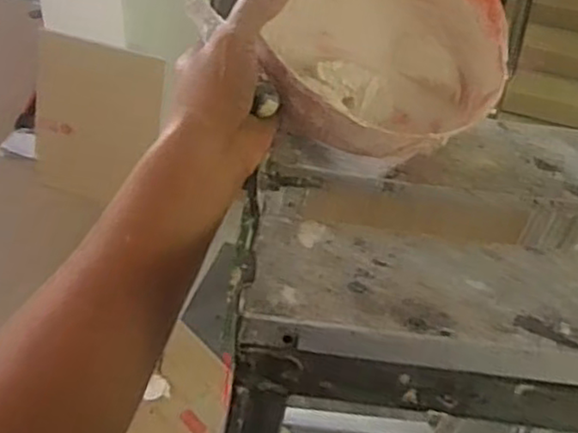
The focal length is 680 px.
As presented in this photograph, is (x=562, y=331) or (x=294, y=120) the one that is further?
(x=294, y=120)

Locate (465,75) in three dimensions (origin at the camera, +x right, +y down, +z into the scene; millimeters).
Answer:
(143, -114, 537)

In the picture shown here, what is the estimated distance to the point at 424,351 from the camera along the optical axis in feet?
1.204

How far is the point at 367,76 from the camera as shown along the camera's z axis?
508mm

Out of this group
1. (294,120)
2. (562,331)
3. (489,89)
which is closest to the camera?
(562,331)

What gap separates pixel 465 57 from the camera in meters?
0.537

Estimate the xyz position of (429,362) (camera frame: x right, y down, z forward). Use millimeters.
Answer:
(73, 73, 367)

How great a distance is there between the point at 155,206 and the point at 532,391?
0.749 ft

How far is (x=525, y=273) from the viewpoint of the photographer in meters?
0.416

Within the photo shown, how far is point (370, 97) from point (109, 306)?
23.6 centimetres

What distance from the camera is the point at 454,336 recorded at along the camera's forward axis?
36.8cm

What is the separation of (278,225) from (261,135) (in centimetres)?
5.8

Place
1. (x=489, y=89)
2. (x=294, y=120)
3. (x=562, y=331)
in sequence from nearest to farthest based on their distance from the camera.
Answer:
(x=562, y=331) → (x=294, y=120) → (x=489, y=89)

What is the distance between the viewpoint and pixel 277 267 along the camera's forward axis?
399 mm

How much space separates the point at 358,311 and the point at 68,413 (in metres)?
0.165

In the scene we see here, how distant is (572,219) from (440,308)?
26.8cm

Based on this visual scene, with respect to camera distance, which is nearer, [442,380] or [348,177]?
[442,380]

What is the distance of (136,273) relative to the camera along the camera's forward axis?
15.74 inches

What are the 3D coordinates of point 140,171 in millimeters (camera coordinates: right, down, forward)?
(-85, -27, 391)

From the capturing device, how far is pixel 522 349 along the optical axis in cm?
36.5

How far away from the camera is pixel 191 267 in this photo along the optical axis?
1.372 feet

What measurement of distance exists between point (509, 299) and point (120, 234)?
22.2cm
